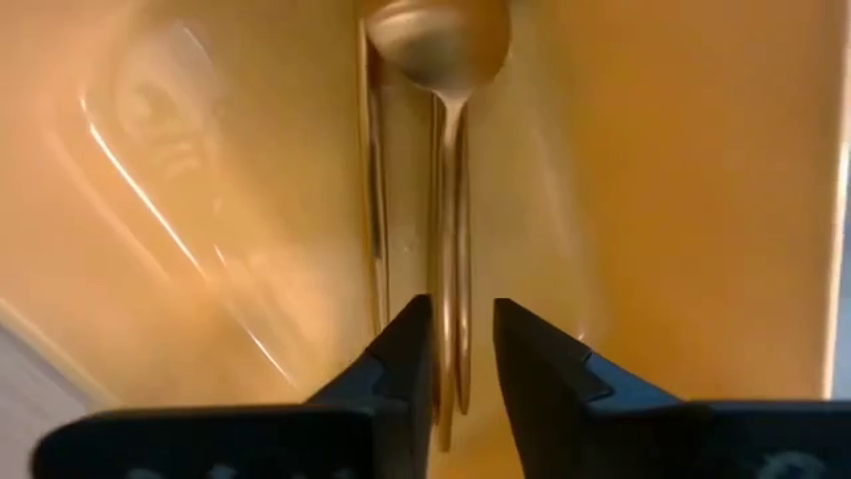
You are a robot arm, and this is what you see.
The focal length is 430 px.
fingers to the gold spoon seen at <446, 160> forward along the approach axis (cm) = 3
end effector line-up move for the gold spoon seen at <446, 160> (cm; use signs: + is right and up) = (-1, 3)
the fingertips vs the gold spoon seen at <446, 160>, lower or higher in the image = lower
